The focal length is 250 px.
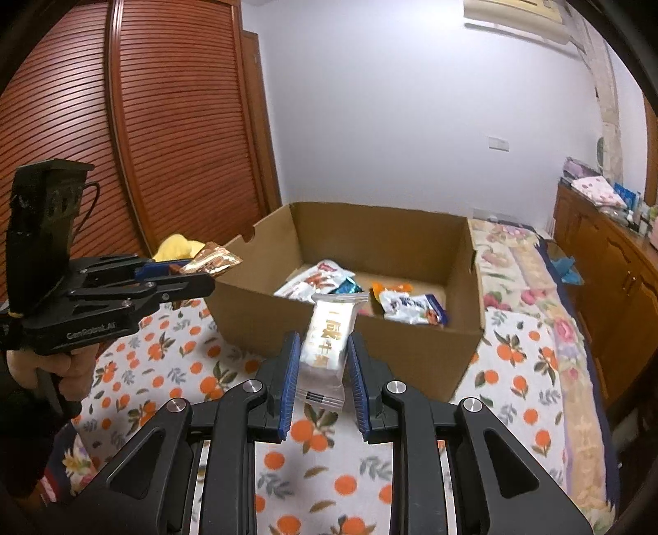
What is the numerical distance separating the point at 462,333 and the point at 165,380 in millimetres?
357

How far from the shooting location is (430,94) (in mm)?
1408

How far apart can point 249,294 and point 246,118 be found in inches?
47.28

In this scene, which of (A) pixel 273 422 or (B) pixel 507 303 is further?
(B) pixel 507 303

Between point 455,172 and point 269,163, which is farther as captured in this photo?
point 269,163

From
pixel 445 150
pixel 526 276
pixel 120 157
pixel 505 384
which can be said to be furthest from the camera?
pixel 445 150

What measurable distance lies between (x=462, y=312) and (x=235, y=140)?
47.83 inches

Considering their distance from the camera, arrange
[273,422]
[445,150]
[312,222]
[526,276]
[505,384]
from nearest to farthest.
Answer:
[273,422], [505,384], [312,222], [526,276], [445,150]

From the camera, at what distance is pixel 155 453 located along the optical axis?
47 mm

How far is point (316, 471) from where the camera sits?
18.5 centimetres

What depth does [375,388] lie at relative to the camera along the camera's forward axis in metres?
0.078

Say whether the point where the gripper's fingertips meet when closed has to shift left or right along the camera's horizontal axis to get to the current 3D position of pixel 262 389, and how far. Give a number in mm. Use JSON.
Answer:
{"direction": "left", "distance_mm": 21}

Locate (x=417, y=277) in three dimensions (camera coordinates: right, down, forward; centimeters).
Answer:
(16.1, 0.7, 40.8)

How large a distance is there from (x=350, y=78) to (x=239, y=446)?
2192 millimetres

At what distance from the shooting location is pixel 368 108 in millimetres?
1661

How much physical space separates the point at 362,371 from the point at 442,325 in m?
0.252

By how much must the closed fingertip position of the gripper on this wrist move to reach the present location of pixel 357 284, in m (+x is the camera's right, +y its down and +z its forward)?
(0.055, -0.017, 0.272)

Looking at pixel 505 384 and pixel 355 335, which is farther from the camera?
pixel 505 384

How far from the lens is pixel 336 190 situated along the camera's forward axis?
7.171 feet

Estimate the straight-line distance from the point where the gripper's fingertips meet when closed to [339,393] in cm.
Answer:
2.8

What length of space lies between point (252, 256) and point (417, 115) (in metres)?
1.852

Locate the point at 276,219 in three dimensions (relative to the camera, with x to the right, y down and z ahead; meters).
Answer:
(-0.075, -0.089, 0.413)

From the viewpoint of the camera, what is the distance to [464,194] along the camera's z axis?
5.715 ft

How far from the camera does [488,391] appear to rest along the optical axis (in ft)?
0.730

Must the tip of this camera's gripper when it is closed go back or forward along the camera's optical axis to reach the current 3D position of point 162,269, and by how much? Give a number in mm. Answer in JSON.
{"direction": "forward", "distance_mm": 44}

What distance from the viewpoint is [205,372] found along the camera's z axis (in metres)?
0.296

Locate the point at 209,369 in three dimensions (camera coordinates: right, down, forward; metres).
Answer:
(-0.152, 0.130, 0.300)
